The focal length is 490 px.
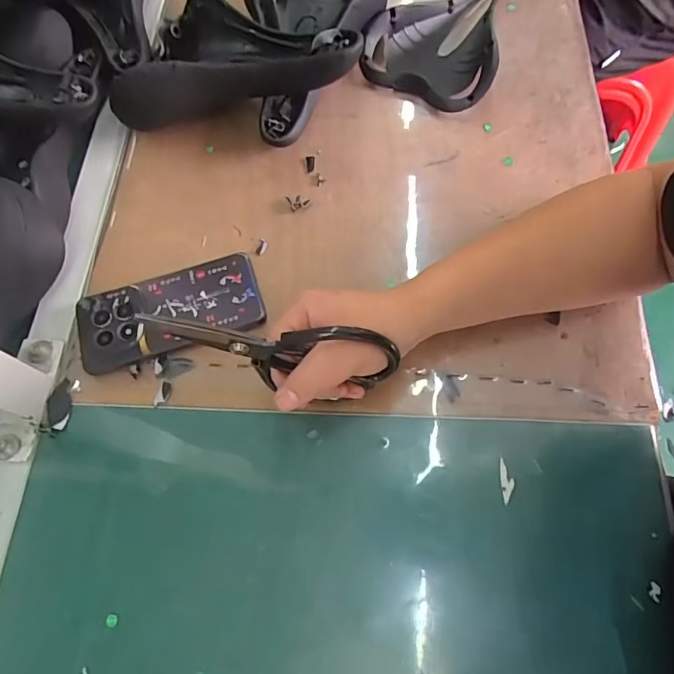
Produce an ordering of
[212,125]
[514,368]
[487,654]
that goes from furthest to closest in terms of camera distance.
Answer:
1. [212,125]
2. [514,368]
3. [487,654]

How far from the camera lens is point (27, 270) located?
1.409ft

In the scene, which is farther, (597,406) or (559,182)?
(559,182)

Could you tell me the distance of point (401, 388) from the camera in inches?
16.32

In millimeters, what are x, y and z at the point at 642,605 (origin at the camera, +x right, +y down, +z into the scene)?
(206, 181, 332)

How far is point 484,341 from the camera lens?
427mm

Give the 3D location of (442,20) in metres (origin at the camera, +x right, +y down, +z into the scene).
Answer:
(0.119, -0.357, 0.557)

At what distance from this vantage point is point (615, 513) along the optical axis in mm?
354

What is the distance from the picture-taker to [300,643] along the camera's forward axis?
345 mm

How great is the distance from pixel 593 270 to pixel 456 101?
251 millimetres

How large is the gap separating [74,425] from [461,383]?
12.87 inches

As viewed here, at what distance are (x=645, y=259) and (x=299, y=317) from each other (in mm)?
262

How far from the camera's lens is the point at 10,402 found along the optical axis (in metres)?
0.383

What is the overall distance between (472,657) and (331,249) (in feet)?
1.123

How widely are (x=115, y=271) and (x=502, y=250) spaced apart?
0.359 meters

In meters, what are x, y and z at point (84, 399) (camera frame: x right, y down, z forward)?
(-0.216, 0.053, 0.422)

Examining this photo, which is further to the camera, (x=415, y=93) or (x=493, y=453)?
(x=415, y=93)

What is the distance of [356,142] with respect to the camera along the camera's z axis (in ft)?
1.690

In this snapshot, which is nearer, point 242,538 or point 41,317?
point 242,538

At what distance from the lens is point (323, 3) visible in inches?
21.94

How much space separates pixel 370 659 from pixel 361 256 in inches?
12.79

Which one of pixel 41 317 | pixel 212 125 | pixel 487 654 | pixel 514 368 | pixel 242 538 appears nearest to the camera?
pixel 487 654

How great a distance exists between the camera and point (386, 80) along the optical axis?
54.1 cm
